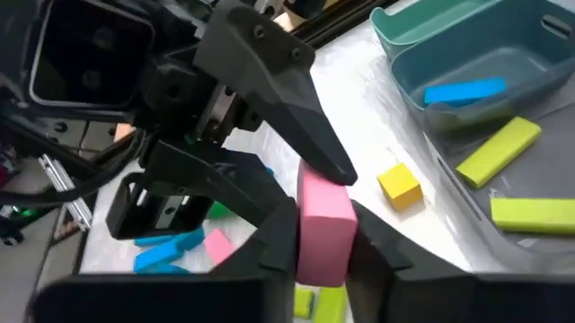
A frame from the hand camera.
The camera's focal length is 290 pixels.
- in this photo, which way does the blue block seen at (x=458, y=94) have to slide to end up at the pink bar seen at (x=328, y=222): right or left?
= left
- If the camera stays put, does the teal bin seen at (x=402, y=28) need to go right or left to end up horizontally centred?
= left
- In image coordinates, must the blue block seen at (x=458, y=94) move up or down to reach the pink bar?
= down
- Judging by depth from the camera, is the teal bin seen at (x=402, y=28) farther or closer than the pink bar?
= farther
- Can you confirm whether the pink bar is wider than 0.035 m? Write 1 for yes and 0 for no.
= 0
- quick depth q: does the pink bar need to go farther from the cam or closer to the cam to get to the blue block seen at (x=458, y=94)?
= farther
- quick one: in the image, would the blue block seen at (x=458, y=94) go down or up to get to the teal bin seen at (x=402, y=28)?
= up
